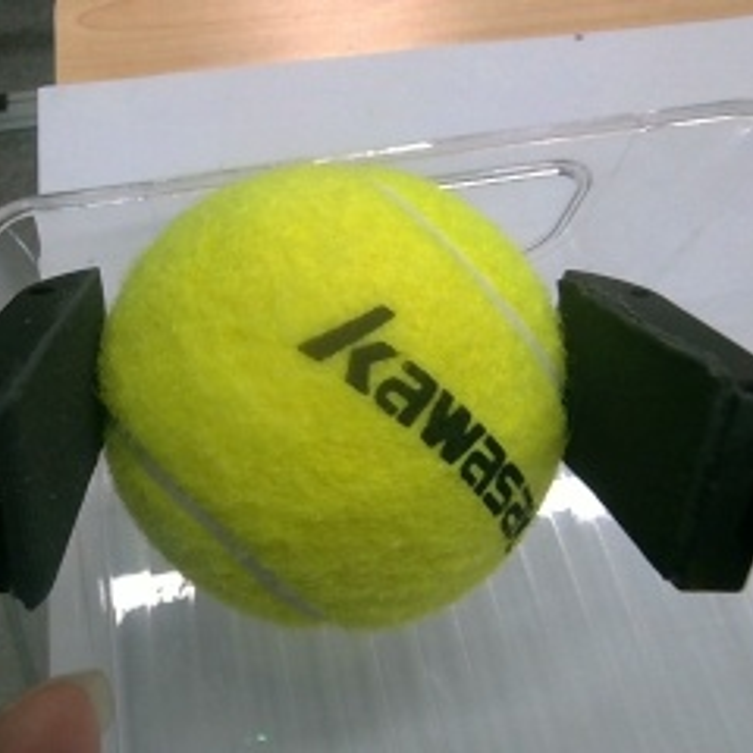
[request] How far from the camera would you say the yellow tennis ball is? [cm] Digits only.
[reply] 6.6
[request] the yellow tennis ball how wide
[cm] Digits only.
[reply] 5.3
